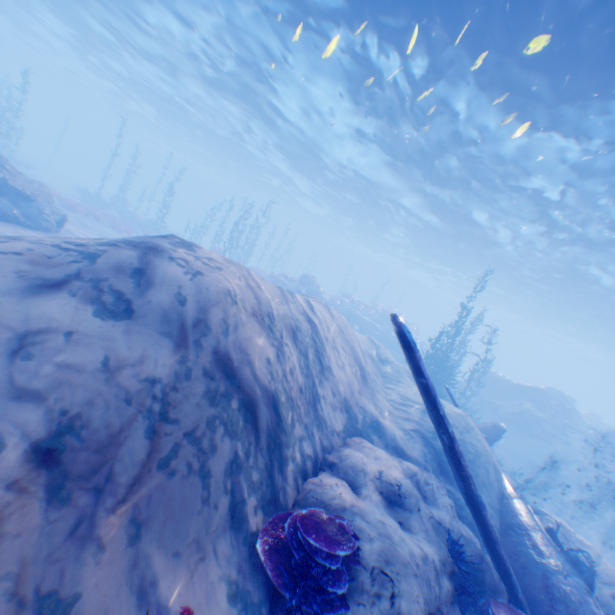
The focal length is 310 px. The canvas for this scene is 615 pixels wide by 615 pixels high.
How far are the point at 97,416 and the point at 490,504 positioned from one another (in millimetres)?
9282

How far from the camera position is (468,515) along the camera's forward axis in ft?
23.5

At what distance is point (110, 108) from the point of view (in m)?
51.5

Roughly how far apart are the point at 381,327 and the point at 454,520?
23045 mm

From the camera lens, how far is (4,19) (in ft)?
109

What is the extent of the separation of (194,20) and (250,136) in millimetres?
13529

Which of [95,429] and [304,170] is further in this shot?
[304,170]

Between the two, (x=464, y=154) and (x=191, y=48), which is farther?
(x=191, y=48)

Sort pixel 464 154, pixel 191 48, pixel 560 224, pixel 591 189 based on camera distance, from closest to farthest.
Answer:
pixel 591 189
pixel 464 154
pixel 560 224
pixel 191 48

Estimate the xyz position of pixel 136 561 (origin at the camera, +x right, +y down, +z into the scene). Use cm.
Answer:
(-154, 229, 277)

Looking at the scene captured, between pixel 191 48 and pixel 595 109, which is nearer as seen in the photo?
pixel 595 109

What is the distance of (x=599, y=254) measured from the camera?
59.4ft

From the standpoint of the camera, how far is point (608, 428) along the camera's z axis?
27859 mm

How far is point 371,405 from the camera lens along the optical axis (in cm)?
844

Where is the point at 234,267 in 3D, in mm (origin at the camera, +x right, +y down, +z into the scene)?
(-1294, -711, 5484)

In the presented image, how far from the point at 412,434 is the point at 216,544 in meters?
6.24

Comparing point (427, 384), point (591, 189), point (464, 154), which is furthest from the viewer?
point (464, 154)

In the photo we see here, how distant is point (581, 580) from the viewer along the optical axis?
6129 mm

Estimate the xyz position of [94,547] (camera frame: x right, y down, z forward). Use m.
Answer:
(-1.78, 2.01, 2.57)

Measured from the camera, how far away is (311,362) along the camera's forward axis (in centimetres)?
662

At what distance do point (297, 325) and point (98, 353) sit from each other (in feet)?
12.8

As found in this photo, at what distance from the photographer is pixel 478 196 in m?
18.8

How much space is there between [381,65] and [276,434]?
48.2ft
